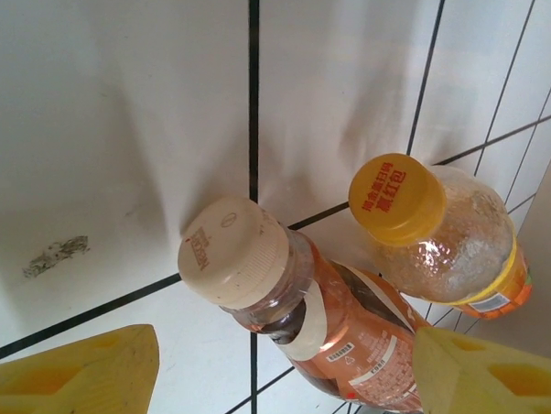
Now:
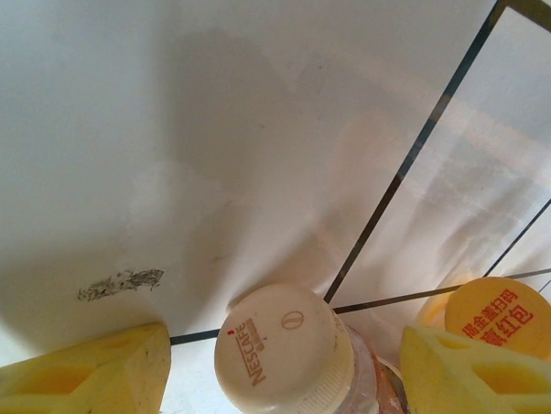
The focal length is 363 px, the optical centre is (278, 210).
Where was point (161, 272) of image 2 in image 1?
[85, 237]
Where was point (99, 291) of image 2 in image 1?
[40, 266]
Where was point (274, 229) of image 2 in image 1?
[165, 176]
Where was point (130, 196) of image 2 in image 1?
[25, 180]
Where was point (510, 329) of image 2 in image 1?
[393, 191]
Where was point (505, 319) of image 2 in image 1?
[388, 185]
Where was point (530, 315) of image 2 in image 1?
[404, 174]
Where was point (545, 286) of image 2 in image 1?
[478, 165]
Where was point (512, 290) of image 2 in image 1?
[388, 161]
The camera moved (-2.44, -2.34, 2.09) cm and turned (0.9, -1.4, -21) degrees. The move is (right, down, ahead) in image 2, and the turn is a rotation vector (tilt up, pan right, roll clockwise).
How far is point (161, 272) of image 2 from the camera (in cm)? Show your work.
Match in image 1: (85, 237)
Lens distortion: small
Corrected for the turn = (85, 237) rotated by (-0.9, 1.4, 21) degrees = (98, 174)
Disparity in y = 174 - 272 = -98 px
Pixels from centre = 174 - 210 = -36 px
Depth = (focal length · move down - pixels from centre · move ahead) / disparity = (363 · (-2.34) - (-36) · 2.09) / (-98) = (-849.42 - (-75.24)) / (-98) = -774.18 / (-98) = 7.9 cm
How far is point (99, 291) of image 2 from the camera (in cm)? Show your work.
Match in image 1: (40, 266)
Lens distortion: small
Corrected for the turn = (40, 266) rotated by (-0.9, 1.4, 21) degrees = (47, 185)
Disparity in y = 185 - 291 = -106 px
Pixels from centre = 185 - 210 = -25 px
Depth = (focal length · move down - pixels from centre · move ahead) / disparity = (363 · (-2.34) - (-25) · 2.09) / (-106) = (-849.42 - (-52.25)) / (-106) = -797.17 / (-106) = 7.5 cm
